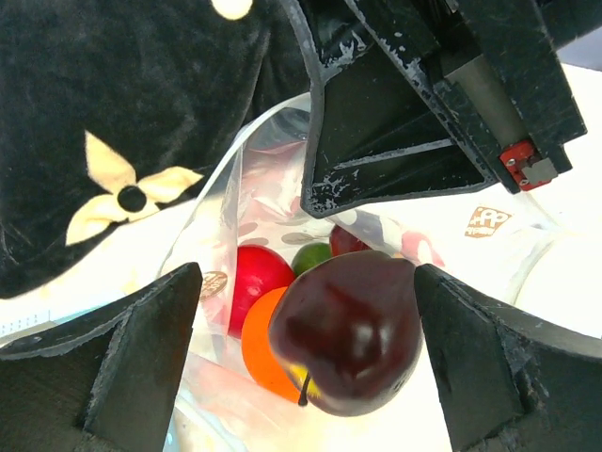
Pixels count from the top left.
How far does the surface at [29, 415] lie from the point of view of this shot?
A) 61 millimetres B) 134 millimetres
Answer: A
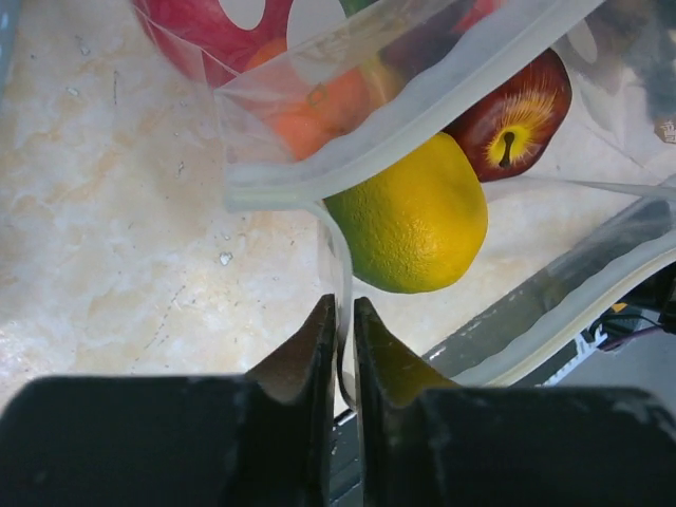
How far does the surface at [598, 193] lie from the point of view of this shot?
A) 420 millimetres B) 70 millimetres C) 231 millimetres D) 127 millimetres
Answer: A
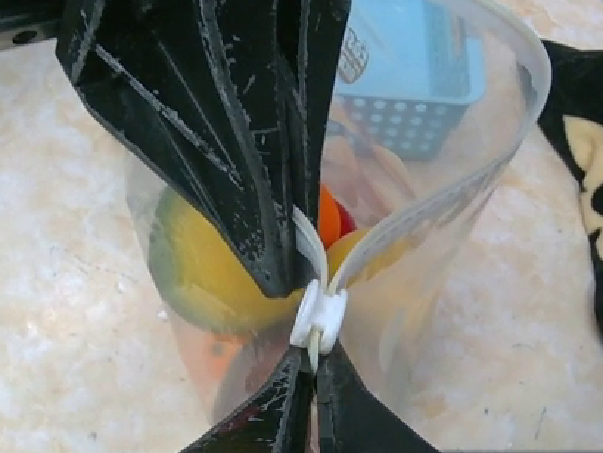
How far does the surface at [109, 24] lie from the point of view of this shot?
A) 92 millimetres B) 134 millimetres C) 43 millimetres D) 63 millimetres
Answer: B
